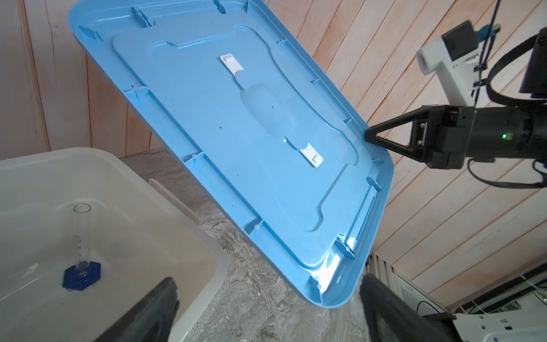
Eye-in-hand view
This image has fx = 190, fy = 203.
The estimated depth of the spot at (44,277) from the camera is 261 millimeters.
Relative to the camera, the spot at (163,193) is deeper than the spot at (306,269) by 105 millimeters.
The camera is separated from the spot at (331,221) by 192 millimeters.
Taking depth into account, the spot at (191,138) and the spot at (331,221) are 149 millimeters apart.
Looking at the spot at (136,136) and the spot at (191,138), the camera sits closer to the spot at (191,138).
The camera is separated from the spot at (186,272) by 236 millimeters.
